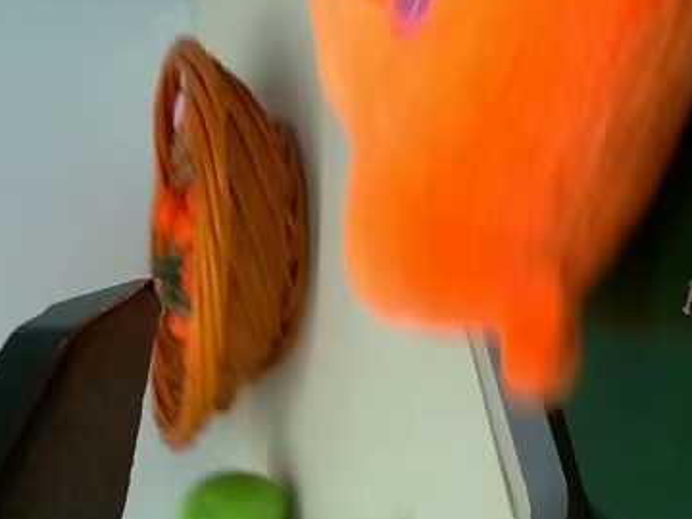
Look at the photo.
depth of the toy at (x=533, y=47)
Don't use digits.

Ninety-five millimetres

depth of the spot at (x=621, y=164)
Don't use digits.

Ninety-five millimetres

depth of the spot at (x=179, y=271)
Don't use digits.

Four hundred twenty-three millimetres

depth of the spot at (x=512, y=366)
Don't use digits.

One hundred five millimetres

depth of the spot at (x=481, y=250)
Don't use digits.

One hundred four millimetres

